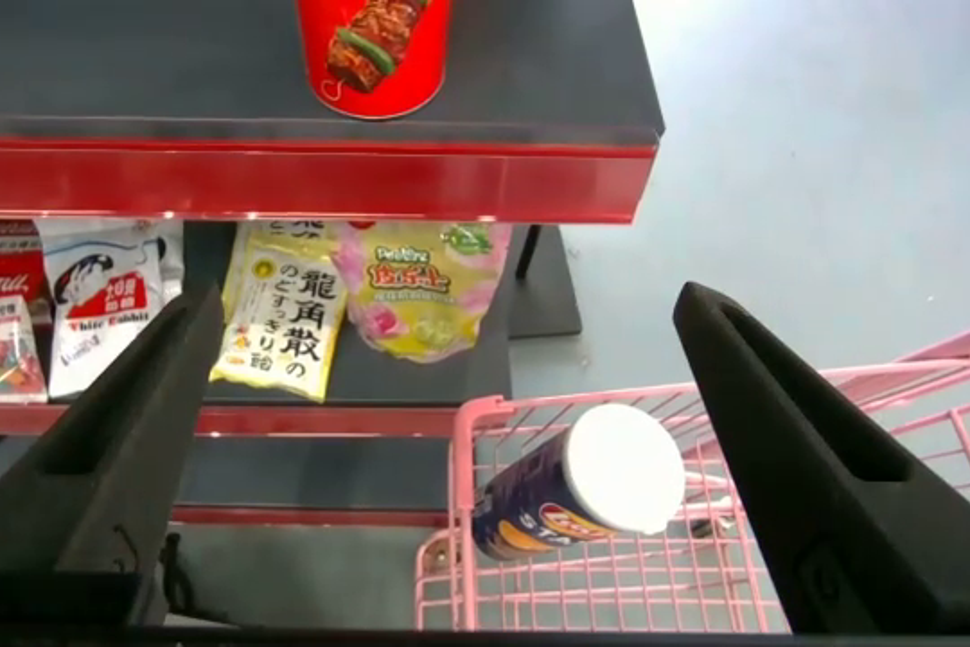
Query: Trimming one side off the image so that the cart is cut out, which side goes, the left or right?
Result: Right.
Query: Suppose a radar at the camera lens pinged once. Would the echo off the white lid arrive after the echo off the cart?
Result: No.
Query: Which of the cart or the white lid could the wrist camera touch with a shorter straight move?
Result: The white lid.
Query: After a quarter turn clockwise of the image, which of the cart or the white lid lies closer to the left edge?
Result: The cart.
